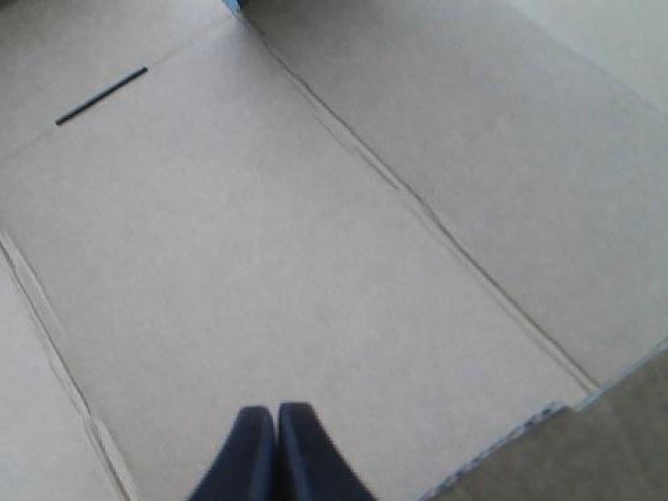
(1) How far from the tips of my gripper is the brown box at (248, 236)?
Solution: Roughly 19.4 centimeters
